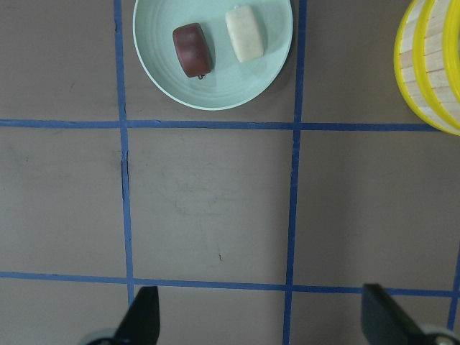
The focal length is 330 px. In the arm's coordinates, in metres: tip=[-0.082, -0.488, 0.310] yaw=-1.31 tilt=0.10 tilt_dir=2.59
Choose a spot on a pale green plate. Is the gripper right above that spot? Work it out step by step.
Pale green plate: at (233, 83)
Where the gripper would land: (256, 176)
Error right in the image ≈ -0.030 m
Error up in the image ≈ 0.127 m
Image right, in the arm's axes = (cos(yaw), sin(yaw)) = (cos(-1.31), sin(-1.31)) = (0.258, -0.966)
Image up, in the arm's axes = (-sin(yaw), cos(yaw)) = (0.966, 0.258)
Move = error right * image right + error up * image up = -0.030 * (0.258, -0.966) + 0.127 * (0.966, 0.258) = (0.115, 0.062) m
Target = tip + move = (-0.082, -0.488) + (0.115, 0.062) = (0.033, -0.426) m
Distance to move = sqrt(0.115^2 + 0.062^2) = 0.131 m
Lined up (within 0.02 m)? 0.131 >= 0.02, so no
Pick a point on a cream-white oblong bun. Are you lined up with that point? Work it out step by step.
Cream-white oblong bun: at (243, 29)
Where the gripper would land: (256, 176)
Error right in the image ≈ -0.018 m
Error up in the image ≈ 0.190 m
Image right, in the arm's axes = (cos(yaw), sin(yaw)) = (cos(-1.31), sin(-1.31)) = (0.258, -0.966)
Image up, in the arm's axes = (-sin(yaw), cos(yaw)) = (0.966, 0.258)
Move = error right * image right + error up * image up = -0.018 * (0.258, -0.966) + 0.190 * (0.966, 0.258) = (0.179, 0.066) m
Target = tip + move = (-0.082, -0.488) + (0.179, 0.066) = (0.097, -0.422) m
Distance to move = sqrt(0.179^2 + 0.066^2) = 0.191 m
Lined up (within 0.02 m)? 0.191 >= 0.02, so no
